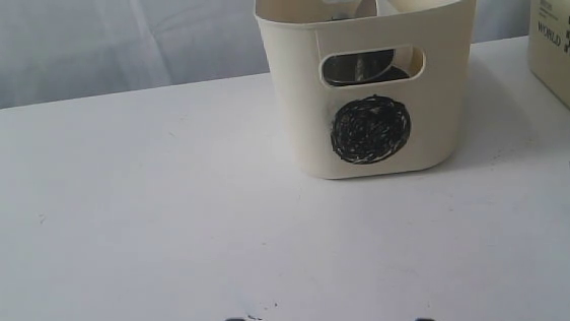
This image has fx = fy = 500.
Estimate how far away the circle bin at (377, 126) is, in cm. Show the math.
Actual span ≈ 15.5 cm
Edge pixels: (275, 89), (464, 89)
Span in the image = 464 − 275 = 189 px
Distance from the camera = focal length × actual span / span in the image = 500 × 15.5 / 189 = 41.0 cm
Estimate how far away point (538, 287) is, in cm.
32.6
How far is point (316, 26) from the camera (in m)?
0.353
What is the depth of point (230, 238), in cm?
40.4
